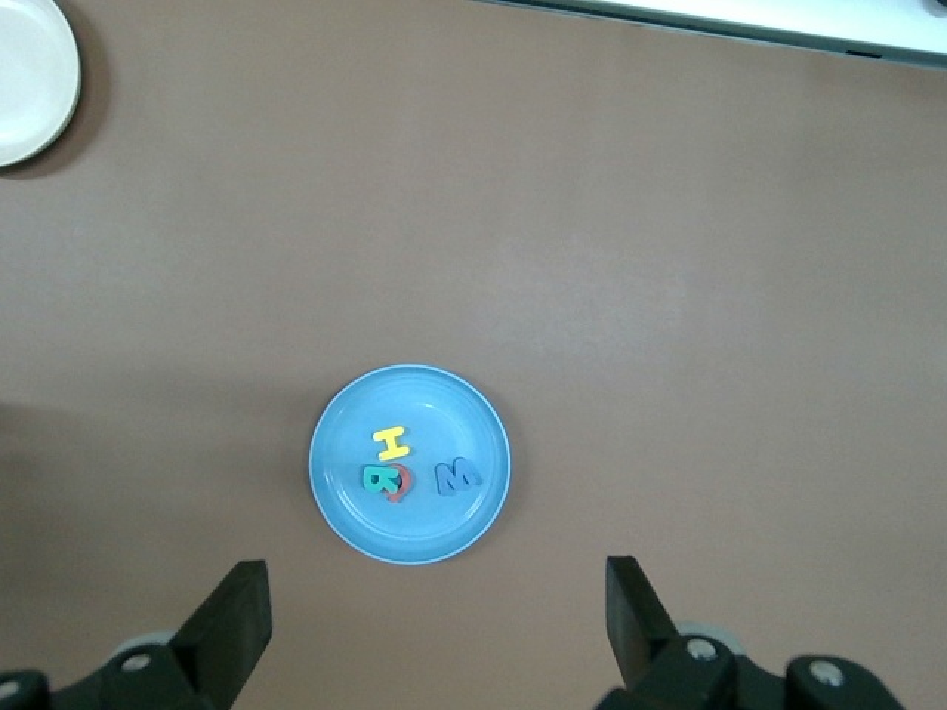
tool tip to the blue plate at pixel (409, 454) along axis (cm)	40.6
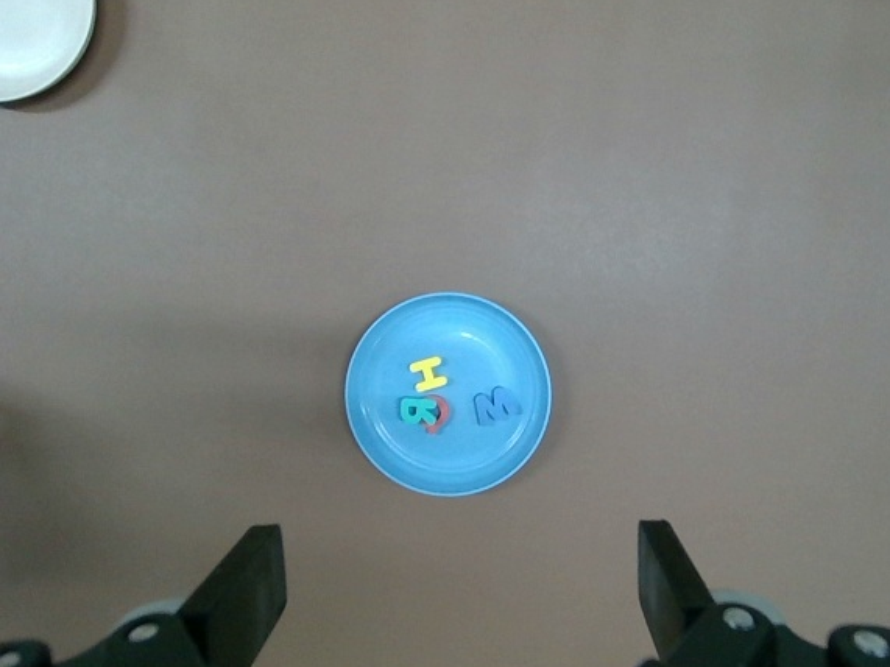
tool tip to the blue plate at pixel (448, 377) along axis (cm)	42.6
